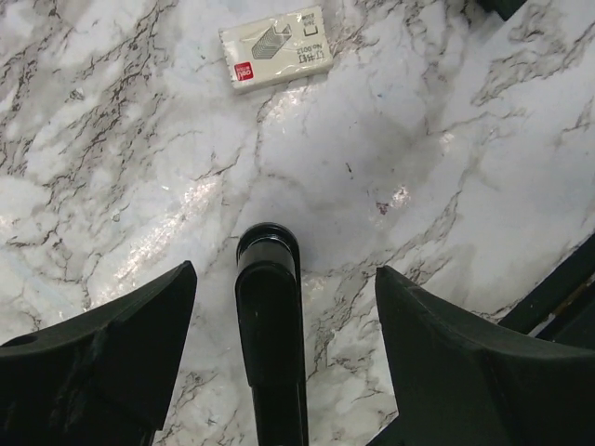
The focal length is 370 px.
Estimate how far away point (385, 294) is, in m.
0.14
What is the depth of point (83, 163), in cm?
20.4
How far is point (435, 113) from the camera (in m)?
0.21
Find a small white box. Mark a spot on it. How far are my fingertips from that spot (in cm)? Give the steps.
Where the fingertips would meet: at (284, 273), depth ≈ 14.9 cm
Small white box: at (280, 48), depth ≈ 18.6 cm
Forward = object depth - fingertip depth = 18.6 - 14.9 = 3.7 cm
Right of the fingertips ≈ -0.4 cm
Down from the fingertips ≈ -11.1 cm
Straight-line distance = sqrt(forward^2 + right^2 + down^2) = sqrt(3.7^2 + (-0.4)^2 + (-11.1)^2) = 11.7 cm
